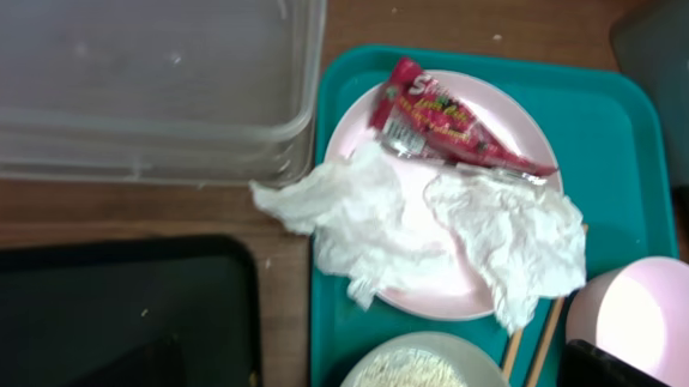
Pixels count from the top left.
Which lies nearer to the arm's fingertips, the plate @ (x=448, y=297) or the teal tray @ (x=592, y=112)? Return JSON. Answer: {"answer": "plate"}
